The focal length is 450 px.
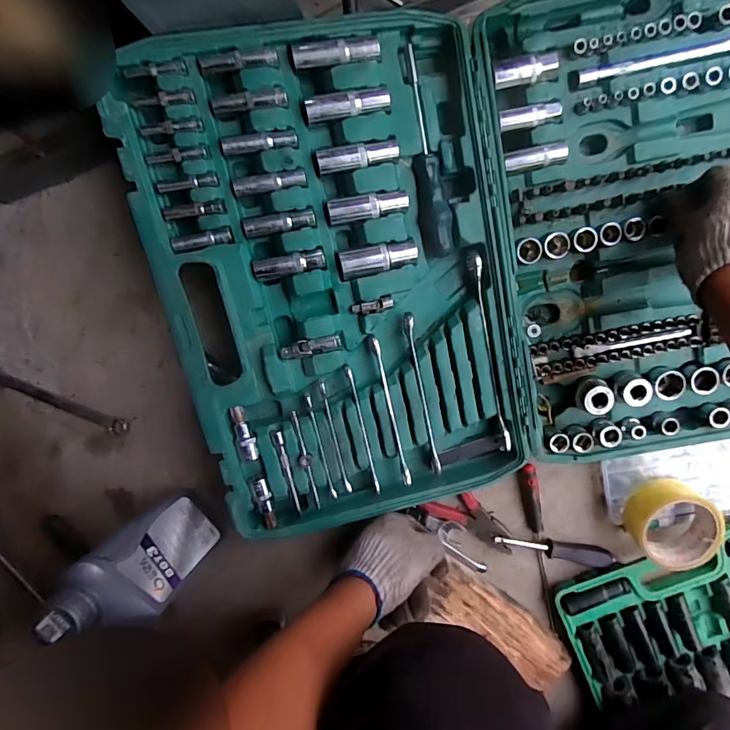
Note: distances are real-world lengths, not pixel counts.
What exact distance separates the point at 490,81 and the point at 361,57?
12.1 cm

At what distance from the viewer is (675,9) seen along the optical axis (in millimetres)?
398

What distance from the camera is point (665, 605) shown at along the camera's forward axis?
19.90 inches

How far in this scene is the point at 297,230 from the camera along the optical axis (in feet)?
1.418

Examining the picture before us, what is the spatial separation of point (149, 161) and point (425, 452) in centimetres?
38.7

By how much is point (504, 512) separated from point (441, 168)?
39.9 centimetres

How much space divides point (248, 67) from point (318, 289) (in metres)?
0.194

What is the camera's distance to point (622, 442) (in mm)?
470

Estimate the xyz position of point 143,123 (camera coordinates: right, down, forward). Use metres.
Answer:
(-0.186, -0.206, 0.411)

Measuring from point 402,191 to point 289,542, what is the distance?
0.429 metres

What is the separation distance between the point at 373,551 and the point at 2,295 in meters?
0.518

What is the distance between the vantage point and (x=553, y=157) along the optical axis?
1.416 ft

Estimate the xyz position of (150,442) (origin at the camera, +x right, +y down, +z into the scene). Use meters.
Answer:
(-0.257, 0.096, 0.577)

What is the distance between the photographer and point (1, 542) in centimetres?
60.9

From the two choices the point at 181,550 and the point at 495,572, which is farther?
the point at 495,572

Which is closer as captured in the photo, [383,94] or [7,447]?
[383,94]

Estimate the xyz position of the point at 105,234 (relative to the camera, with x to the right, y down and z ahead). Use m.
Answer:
(-0.293, -0.149, 0.555)

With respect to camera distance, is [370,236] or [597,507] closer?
[370,236]

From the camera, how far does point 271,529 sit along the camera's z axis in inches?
19.03

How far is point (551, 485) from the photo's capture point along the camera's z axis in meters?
0.524

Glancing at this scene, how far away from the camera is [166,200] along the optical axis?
42.6 centimetres
